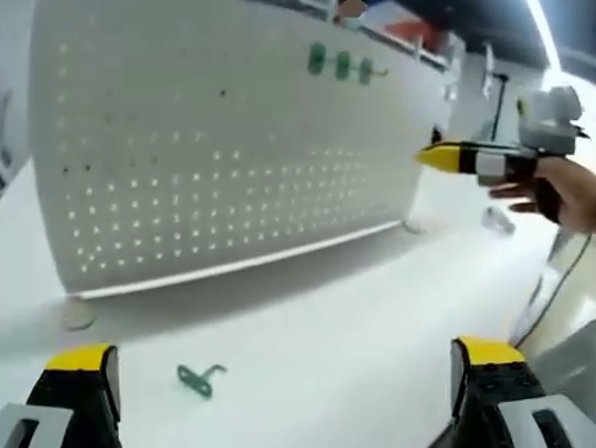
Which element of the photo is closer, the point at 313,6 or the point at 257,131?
the point at 257,131

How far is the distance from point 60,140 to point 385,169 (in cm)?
53.6

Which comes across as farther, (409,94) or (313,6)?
(313,6)

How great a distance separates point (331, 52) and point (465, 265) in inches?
19.37

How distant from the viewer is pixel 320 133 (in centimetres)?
42.0

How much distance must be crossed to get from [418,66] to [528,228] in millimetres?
783

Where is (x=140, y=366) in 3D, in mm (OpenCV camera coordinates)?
(-164, 154, 257)

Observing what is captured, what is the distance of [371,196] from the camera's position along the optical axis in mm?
571

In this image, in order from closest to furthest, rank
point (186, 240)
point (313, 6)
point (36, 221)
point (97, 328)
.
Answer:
point (97, 328), point (186, 240), point (36, 221), point (313, 6)

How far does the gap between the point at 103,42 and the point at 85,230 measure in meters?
0.209

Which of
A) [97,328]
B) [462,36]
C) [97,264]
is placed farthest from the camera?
[462,36]

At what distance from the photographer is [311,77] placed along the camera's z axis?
0.365m

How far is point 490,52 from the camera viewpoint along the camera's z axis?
1581mm

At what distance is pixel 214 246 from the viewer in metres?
0.403

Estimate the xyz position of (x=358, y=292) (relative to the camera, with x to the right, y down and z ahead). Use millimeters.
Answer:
(93, 105, 443)

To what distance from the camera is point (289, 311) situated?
1.255 feet

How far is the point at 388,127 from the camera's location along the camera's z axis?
0.508 m

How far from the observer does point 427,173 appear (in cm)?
123.7

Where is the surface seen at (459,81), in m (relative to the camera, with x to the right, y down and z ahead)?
(2.836, -2.390, 4.134)

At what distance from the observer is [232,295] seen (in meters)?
0.391

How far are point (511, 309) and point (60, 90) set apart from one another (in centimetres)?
73.4

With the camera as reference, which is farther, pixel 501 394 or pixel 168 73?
pixel 168 73

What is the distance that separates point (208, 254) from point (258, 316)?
0.371 feet
